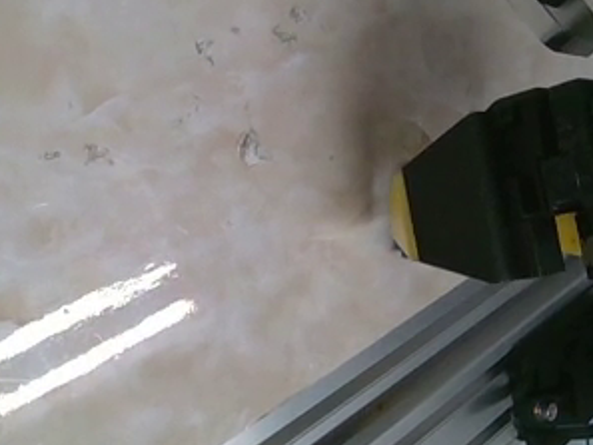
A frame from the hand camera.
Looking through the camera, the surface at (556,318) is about 44.1 cm away.
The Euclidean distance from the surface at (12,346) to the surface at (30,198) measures 4.6 cm.
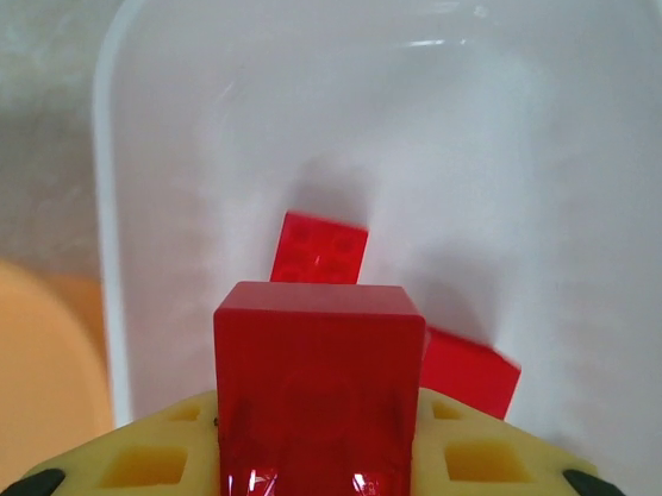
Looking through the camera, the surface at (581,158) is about 18.5 cm away.
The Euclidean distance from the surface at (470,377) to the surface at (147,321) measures 10.7 cm.
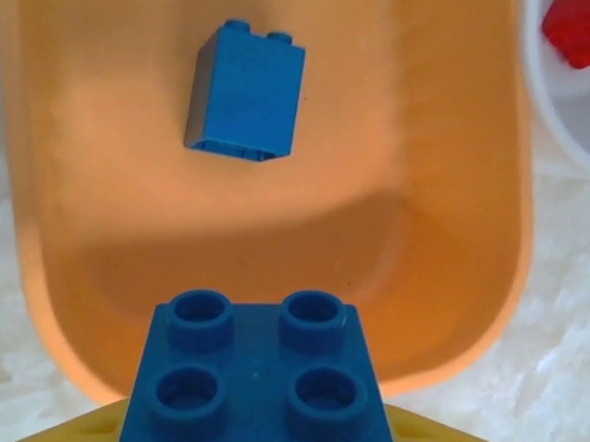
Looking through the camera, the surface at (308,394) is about 6.7 cm away.
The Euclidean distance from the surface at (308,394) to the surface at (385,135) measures 18.9 cm.
